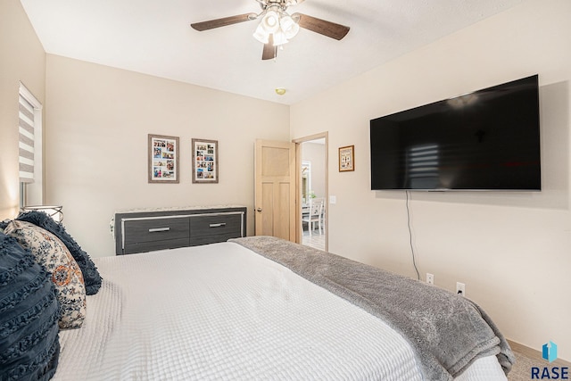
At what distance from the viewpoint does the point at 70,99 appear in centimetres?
287

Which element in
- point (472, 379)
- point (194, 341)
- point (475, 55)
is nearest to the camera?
point (194, 341)

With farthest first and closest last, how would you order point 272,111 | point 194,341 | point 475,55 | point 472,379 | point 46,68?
point 272,111 → point 46,68 → point 475,55 → point 472,379 → point 194,341

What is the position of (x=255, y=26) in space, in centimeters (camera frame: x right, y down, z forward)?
(-26, -143, 227)

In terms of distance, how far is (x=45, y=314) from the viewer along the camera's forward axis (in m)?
0.75

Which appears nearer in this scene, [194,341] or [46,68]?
[194,341]

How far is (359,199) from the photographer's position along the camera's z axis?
329cm

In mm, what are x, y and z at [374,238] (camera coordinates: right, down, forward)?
(1052, 571, 3094)

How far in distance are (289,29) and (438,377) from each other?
79.5 inches

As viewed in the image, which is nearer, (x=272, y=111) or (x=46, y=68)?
(x=46, y=68)

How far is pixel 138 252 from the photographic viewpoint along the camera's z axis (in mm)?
2844

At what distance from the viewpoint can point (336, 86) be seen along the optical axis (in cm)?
358

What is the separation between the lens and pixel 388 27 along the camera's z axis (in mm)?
2283

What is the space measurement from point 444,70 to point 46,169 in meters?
4.13

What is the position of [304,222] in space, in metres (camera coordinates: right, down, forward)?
(0.51, 0.86, 7.00)

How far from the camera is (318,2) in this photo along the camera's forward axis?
6.52 ft

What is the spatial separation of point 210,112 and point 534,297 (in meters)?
3.91

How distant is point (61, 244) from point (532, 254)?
2.93 meters

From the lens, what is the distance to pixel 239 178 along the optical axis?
3.99m

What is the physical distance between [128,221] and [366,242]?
272 centimetres

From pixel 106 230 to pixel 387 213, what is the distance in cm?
323

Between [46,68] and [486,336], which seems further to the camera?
[46,68]

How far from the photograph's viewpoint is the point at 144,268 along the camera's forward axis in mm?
1727
